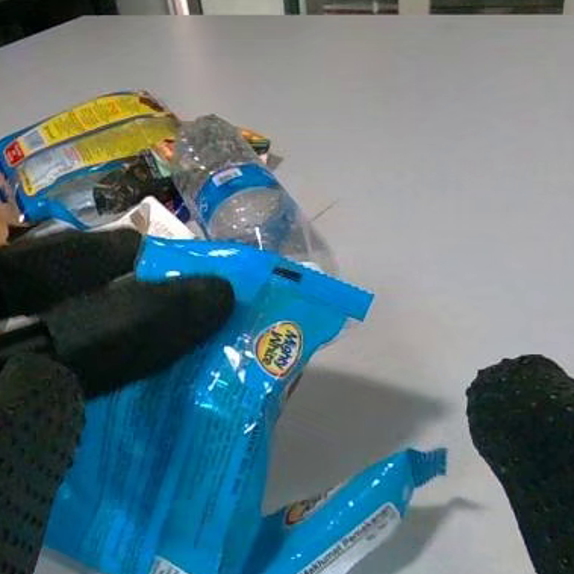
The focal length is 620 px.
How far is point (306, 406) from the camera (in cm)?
25.1
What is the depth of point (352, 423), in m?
0.239
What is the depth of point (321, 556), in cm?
18.9
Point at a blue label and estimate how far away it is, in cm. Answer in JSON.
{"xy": [240, 177], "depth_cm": 32.1}
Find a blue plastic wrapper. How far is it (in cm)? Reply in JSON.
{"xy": [159, 497], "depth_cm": 19.5}
